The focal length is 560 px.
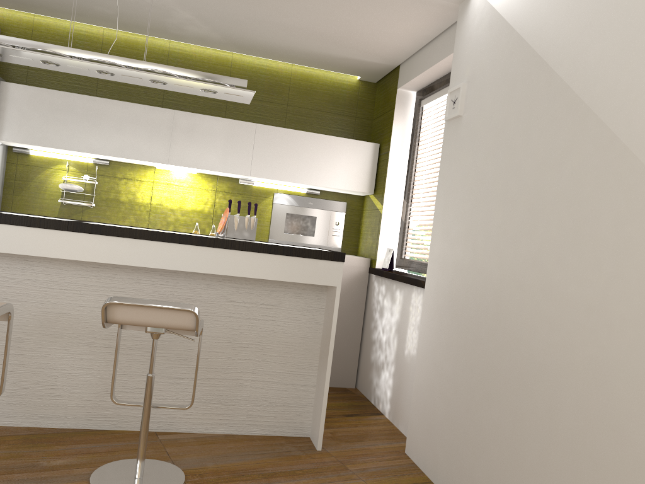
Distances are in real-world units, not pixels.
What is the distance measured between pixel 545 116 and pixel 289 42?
250cm

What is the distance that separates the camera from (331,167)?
15.3 ft

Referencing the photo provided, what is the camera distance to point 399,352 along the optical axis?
3.86 meters

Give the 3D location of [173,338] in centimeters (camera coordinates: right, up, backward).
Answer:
(-85, -55, -318)

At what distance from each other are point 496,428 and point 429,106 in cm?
1137

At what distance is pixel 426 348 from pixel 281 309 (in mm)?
870

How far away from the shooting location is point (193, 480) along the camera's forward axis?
262 centimetres

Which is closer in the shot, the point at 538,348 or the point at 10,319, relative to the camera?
the point at 538,348

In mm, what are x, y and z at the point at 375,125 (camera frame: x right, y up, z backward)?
(471, 1040, -5000)

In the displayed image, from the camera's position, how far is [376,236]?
459 cm

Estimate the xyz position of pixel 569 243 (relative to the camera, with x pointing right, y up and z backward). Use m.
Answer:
(0.93, -0.01, -2.09)

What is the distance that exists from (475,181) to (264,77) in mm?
2619

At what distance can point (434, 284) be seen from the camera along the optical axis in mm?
3188

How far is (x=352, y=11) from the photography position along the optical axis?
11.7 feet

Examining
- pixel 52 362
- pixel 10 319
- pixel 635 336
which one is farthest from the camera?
pixel 52 362

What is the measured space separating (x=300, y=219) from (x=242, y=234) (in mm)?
555

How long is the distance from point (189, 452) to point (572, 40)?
264cm

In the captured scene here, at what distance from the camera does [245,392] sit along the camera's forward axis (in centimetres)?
328

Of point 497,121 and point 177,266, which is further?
point 177,266

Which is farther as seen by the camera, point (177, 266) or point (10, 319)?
point (177, 266)

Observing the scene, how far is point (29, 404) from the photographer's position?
3.01m

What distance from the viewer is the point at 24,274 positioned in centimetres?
299

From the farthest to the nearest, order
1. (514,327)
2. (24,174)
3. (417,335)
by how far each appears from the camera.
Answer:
(24,174) > (417,335) > (514,327)
